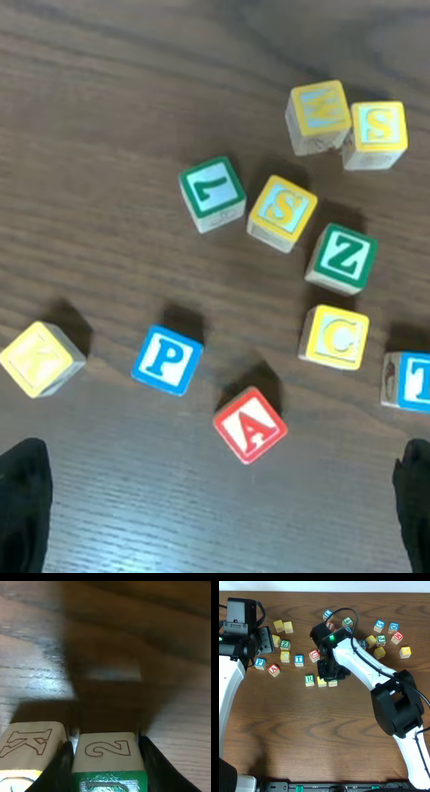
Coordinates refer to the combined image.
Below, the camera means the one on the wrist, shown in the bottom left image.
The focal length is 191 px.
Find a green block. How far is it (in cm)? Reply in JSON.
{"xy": [106, 774], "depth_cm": 7.3}
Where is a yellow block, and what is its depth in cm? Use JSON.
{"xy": [30, 751], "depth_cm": 7.8}
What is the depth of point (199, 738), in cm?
10.1
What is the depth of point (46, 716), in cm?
9.8
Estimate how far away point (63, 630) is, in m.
0.078
